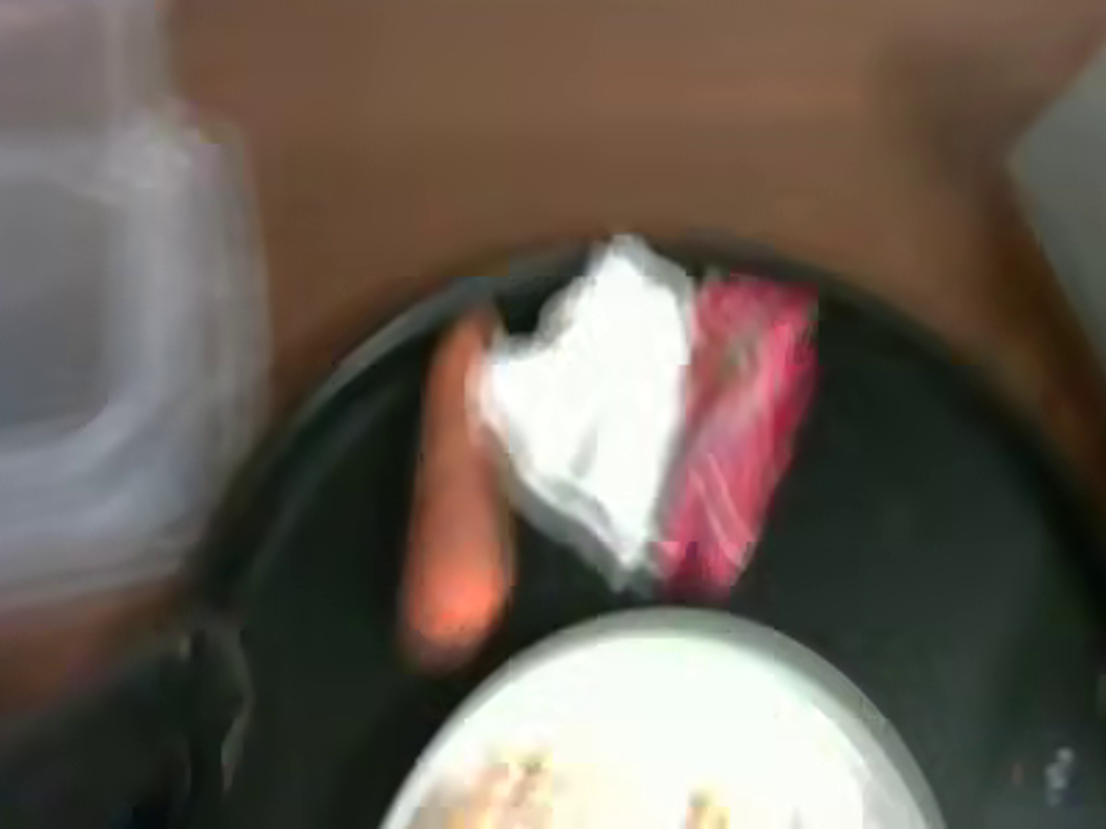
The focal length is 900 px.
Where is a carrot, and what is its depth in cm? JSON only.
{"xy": [457, 523], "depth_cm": 31.2}
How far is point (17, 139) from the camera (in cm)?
37.3
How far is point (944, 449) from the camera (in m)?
0.403
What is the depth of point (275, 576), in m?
0.316
